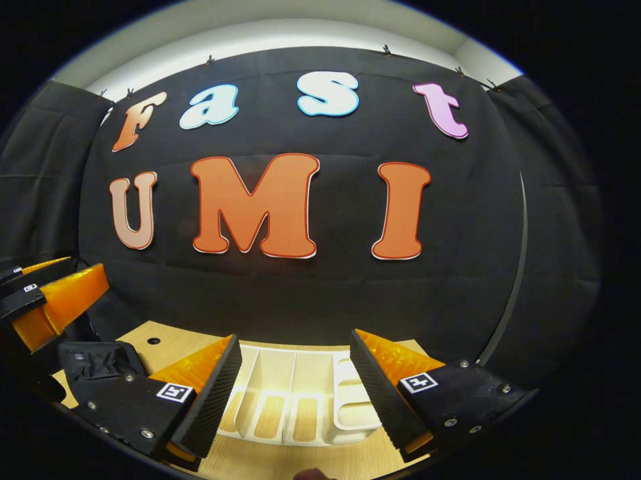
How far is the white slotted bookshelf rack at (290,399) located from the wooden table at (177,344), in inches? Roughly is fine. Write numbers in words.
nineteen inches
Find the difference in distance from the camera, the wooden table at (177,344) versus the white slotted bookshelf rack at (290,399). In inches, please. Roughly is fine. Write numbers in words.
seven inches
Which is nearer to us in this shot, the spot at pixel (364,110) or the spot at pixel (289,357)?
the spot at pixel (289,357)
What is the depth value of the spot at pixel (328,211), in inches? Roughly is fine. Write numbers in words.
twenty-one inches
